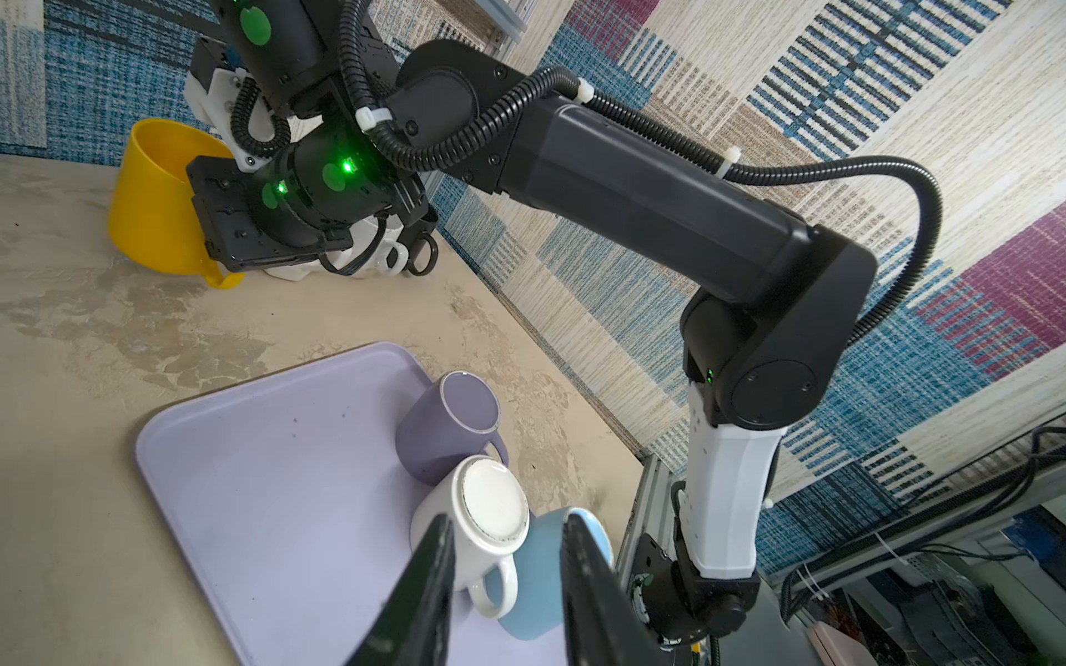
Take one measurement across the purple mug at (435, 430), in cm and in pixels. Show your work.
Physical span ≈ 11.4 cm
Opposite edges: (395, 441), (500, 413)
Span in pixels = √((500 - 395)² + (441 - 413)²) = 109 px
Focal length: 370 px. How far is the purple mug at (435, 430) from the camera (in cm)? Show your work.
Distance = focal length · physical span / span in pixels = 370 · 11.4 / 109 = 38.7 cm
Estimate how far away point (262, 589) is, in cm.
26.0
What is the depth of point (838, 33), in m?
0.507
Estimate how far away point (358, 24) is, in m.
0.202
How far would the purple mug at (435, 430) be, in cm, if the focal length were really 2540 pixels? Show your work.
Distance = focal length · physical span / span in pixels = 2540 · 11.4 / 109 = 265.7 cm
